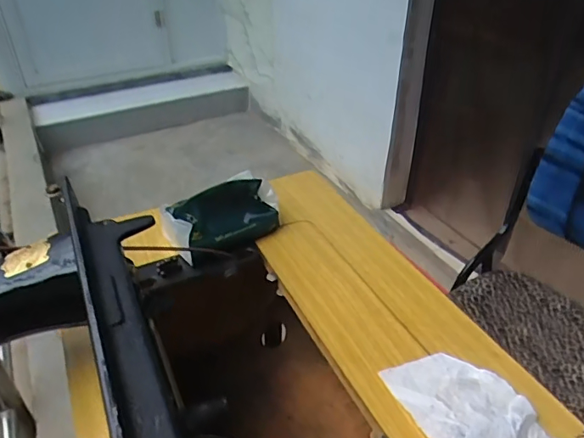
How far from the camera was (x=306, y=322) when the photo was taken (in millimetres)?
575

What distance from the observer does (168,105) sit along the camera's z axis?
2545mm

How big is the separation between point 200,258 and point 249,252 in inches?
2.69

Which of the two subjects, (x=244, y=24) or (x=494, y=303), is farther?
(x=244, y=24)

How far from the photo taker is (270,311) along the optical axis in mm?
778

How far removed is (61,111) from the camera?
242.4 centimetres

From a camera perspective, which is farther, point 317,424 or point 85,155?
point 85,155

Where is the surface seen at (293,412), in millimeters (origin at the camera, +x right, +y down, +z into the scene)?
(2, 269, 676)

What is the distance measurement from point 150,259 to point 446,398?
39.5 centimetres

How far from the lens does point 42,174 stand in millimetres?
1818

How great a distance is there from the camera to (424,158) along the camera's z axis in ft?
5.781

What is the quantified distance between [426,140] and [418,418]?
1354mm

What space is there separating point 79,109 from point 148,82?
0.382 meters

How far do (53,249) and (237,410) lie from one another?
36.6 cm

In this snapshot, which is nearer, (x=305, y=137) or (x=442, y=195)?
(x=442, y=195)

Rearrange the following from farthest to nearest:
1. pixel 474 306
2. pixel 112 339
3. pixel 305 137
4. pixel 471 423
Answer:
pixel 305 137
pixel 474 306
pixel 471 423
pixel 112 339

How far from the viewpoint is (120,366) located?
0.990 ft

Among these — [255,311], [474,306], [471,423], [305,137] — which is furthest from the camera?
[305,137]

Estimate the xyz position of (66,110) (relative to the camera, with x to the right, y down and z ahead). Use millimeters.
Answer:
(-1134, -545, 2437)

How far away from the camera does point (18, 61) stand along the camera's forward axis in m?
2.257

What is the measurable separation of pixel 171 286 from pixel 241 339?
0.636 ft

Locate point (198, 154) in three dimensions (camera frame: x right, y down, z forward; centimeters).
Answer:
(-42.6, -29.1, 219.7)

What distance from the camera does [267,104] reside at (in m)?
2.604
